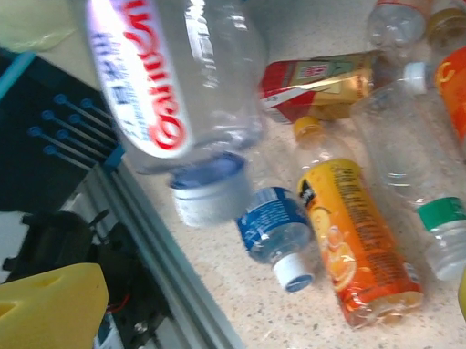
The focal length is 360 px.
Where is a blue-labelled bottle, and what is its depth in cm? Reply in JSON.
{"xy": [275, 229], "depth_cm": 31.2}
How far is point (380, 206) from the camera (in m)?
0.327
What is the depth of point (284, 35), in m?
0.553
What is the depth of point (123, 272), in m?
0.447
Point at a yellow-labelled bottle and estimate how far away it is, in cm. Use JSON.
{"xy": [377, 285], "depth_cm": 23.5}
